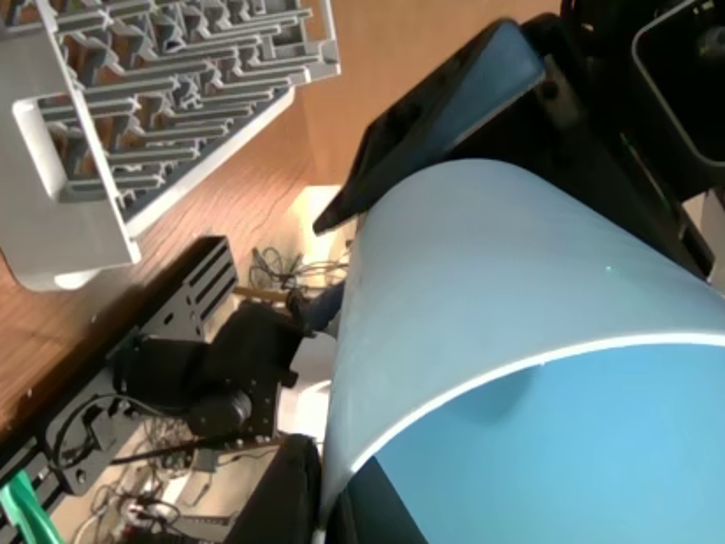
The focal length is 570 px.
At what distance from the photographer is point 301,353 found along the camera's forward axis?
0.397 metres

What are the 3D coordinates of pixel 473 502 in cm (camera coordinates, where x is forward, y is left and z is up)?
(11.7, -2.2, -4.6)

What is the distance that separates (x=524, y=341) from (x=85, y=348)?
1.463 ft

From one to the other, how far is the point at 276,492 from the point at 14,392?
1.239 feet

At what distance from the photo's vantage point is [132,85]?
40.5cm

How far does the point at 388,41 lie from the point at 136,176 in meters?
0.492

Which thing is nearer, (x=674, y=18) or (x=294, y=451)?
(x=294, y=451)

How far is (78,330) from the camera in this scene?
42.8 centimetres

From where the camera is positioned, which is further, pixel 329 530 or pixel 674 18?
pixel 674 18

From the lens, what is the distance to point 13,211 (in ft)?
1.112

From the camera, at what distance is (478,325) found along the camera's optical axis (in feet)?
0.222

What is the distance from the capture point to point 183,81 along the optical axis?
52.6 cm

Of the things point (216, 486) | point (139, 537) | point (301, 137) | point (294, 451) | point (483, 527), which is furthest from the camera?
point (216, 486)

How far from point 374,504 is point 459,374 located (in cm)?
1.8

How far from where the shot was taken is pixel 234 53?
0.490m

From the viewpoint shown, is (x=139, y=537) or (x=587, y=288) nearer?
(x=587, y=288)

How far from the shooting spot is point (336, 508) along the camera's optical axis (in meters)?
0.070

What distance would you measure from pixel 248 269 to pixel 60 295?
312 millimetres

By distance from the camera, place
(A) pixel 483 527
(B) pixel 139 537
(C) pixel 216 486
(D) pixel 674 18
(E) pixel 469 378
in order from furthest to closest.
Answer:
(C) pixel 216 486
(B) pixel 139 537
(D) pixel 674 18
(A) pixel 483 527
(E) pixel 469 378

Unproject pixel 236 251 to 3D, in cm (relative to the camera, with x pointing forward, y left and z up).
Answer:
(67.7, 15.3, 2.4)

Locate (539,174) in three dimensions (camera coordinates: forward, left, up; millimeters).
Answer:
(179, -54, 30)

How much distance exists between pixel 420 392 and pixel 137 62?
50.3 cm

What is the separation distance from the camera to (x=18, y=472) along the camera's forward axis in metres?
0.348
